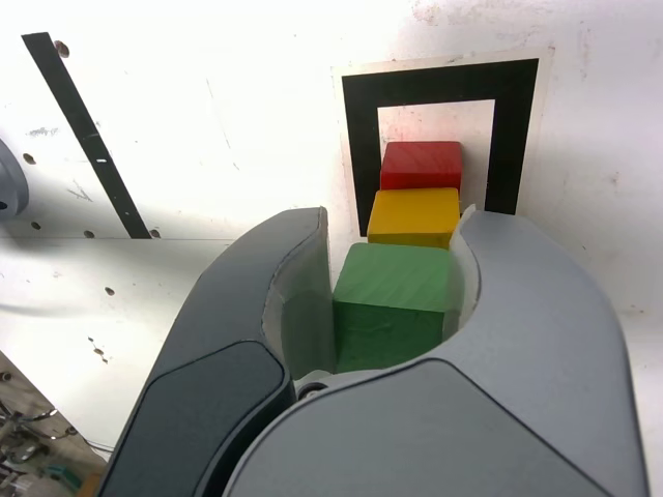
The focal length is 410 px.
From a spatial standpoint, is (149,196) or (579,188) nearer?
(579,188)

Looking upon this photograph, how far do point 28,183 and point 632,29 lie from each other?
0.397 m

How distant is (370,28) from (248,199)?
13.4 cm

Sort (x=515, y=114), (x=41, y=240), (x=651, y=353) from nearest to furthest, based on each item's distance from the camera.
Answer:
(x=515, y=114) < (x=651, y=353) < (x=41, y=240)

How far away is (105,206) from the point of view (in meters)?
0.312

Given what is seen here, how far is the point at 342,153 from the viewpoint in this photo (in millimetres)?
245

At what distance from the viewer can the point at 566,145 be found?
215 mm

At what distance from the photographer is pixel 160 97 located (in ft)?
0.809

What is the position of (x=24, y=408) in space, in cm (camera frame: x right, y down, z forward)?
(-175.0, 91.8, 230.6)

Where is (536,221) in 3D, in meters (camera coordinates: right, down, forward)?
(0.127, -0.017, 0.245)

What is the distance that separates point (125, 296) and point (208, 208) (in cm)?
15.3

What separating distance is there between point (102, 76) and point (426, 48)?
0.633ft

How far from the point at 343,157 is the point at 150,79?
0.409 ft

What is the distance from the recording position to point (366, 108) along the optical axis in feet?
0.739

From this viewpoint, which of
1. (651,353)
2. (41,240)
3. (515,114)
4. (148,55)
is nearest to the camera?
(515,114)

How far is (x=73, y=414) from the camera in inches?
22.75

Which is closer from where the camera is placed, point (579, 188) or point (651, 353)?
point (579, 188)

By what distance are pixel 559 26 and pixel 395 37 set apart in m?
0.075

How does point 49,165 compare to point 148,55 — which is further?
point 49,165

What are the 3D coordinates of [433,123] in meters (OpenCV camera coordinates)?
(0.058, -0.069, 0.223)

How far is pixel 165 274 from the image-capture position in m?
0.347

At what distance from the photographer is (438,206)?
0.627 feet

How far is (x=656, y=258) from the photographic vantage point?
0.800 ft
